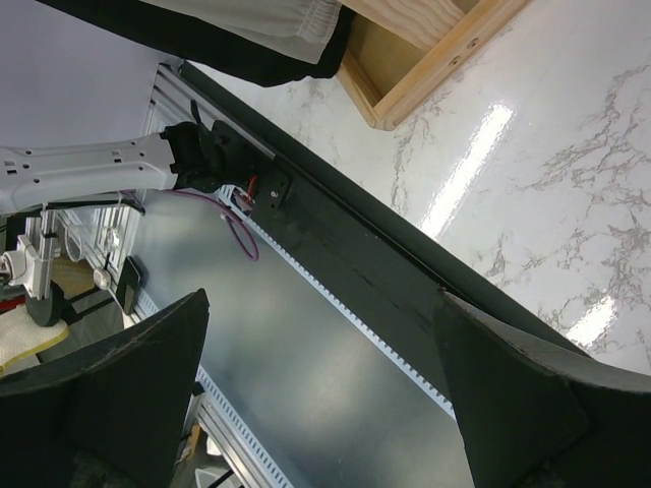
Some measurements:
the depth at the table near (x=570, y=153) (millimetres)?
About 378 millimetres.
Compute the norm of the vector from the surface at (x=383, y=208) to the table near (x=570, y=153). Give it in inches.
About 8.5 inches.
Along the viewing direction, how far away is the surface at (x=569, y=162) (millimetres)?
About 380 millimetres.
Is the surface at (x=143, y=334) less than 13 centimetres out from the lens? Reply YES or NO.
YES.
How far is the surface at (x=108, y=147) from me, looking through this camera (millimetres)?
About 474 millimetres.
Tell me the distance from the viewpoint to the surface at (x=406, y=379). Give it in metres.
About 0.518 metres.
